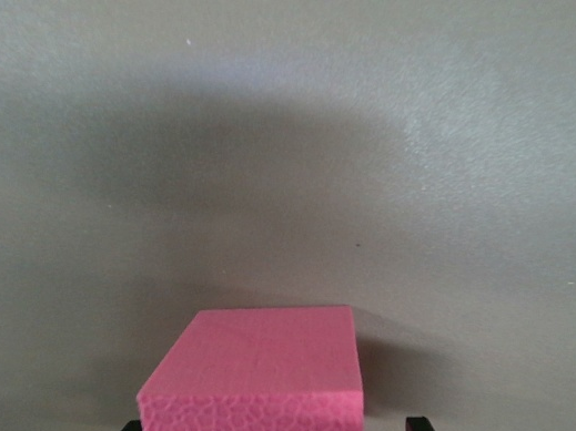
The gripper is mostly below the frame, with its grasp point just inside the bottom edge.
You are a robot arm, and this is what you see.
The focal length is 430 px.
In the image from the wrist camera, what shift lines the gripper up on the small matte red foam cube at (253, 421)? Left 0.4 cm; up 2.6 cm
